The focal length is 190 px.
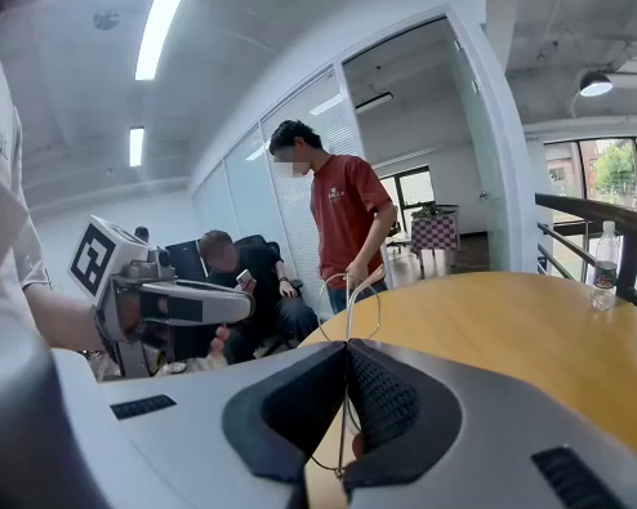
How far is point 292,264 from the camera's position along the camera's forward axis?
2188mm

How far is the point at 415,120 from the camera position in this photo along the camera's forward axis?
3068 mm

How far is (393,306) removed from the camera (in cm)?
63.6

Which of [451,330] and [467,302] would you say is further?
[467,302]

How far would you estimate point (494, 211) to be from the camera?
45.66 inches

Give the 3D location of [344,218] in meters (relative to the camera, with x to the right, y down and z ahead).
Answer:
(0.114, -0.159, 0.839)

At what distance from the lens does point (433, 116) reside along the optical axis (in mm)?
2836

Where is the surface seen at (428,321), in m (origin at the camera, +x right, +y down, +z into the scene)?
(0.309, 0.198, 0.487)

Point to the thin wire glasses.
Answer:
[351,302]

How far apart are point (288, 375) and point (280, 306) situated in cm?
120.2

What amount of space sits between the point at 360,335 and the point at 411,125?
422.7 cm

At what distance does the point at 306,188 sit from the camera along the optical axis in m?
1.718

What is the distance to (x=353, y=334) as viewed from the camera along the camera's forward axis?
556mm

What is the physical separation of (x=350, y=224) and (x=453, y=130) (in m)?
3.773

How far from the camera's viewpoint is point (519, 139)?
0.608 metres

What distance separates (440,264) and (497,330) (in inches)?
100.35

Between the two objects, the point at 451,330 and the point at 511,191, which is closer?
the point at 451,330

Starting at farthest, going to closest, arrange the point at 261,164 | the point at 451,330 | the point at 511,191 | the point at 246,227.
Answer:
the point at 246,227 → the point at 261,164 → the point at 511,191 → the point at 451,330
